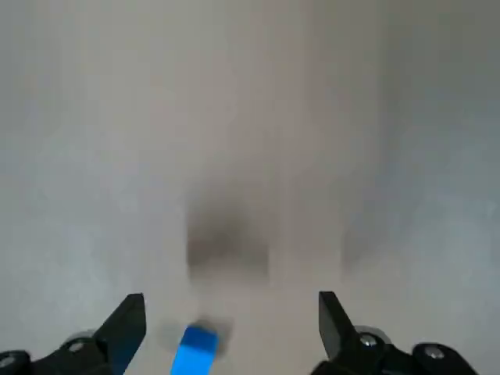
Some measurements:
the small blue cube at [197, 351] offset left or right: Left 0.02 m.
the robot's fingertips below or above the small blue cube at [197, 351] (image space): Above.
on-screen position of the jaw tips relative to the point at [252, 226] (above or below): Below.
